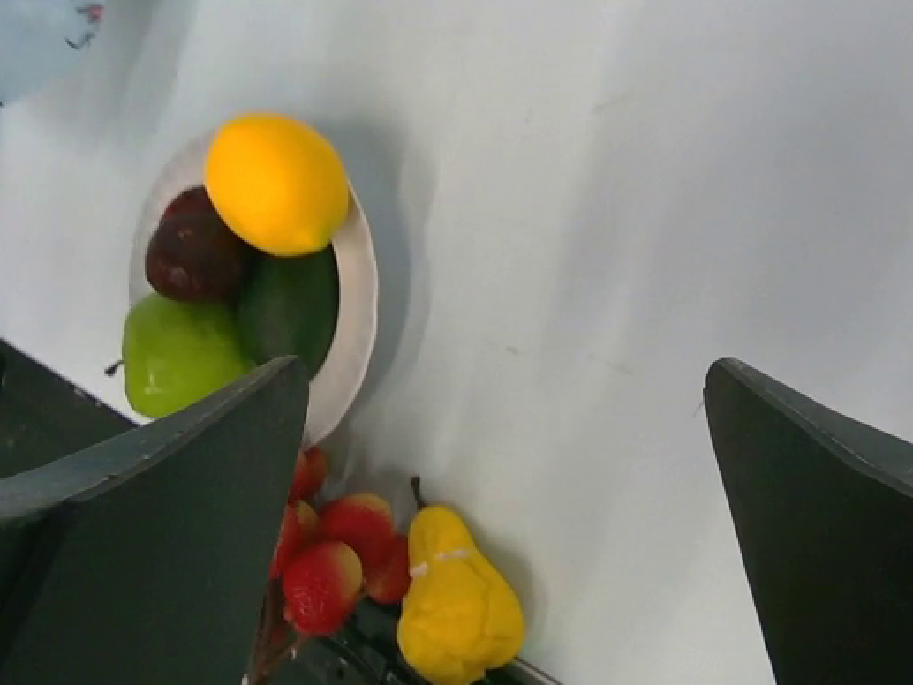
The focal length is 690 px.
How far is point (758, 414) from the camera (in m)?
0.12
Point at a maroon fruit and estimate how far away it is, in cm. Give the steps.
Position in the image: (195, 246)
Opposite edges: (161, 219), (234, 305)
Apparent size = sqrt((234 - 161)**2 + (305 - 219)**2) = 113 px
Real size ~ 6.0 cm
Depth = focal length * real size / apparent size = 690 * 6.0 / 113 = 36.6 cm
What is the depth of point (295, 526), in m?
0.35
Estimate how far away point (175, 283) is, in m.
0.36
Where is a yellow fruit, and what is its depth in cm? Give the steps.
Position in the image: (452, 608)
Opposite edges: (395, 636), (493, 565)
Apparent size = sqrt((493 - 395)**2 + (636 - 565)**2) = 121 px
Real size ~ 6.0 cm
Depth = focal length * real size / apparent size = 690 * 6.0 / 121 = 34.2 cm
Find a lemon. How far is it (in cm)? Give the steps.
Position in the image: (278, 186)
Opposite edges: (212, 136), (339, 229)
Apparent size = sqrt((339 - 212)**2 + (229 - 136)**2) = 157 px
Real size ~ 7.9 cm
Depth = focal length * real size / apparent size = 690 * 7.9 / 157 = 34.7 cm
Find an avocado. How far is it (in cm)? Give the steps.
Position in the image: (292, 308)
Opposite edges: (244, 291), (336, 315)
Apparent size = sqrt((336 - 244)**2 + (315 - 291)**2) = 95 px
Real size ~ 5.2 cm
Depth = focal length * real size / apparent size = 690 * 5.2 / 95 = 37.8 cm
